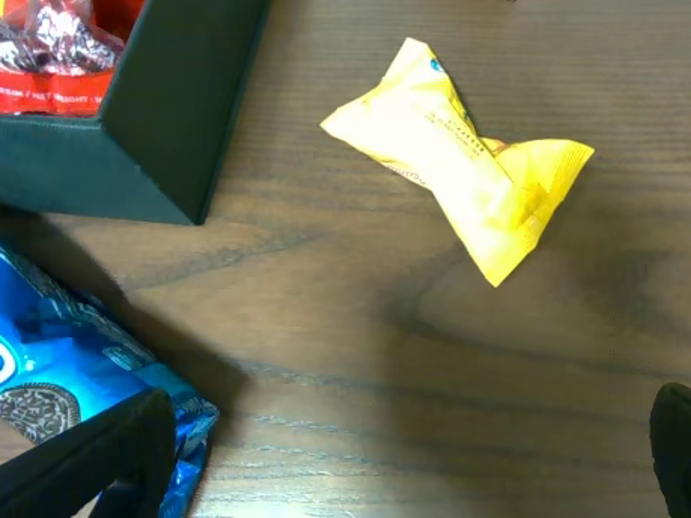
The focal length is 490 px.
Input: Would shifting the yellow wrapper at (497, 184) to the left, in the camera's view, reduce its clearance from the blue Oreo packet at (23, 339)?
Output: Yes.
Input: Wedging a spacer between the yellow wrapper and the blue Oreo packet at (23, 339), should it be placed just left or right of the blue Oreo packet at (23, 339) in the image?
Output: Right.
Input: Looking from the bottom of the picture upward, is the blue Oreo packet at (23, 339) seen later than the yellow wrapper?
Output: No.
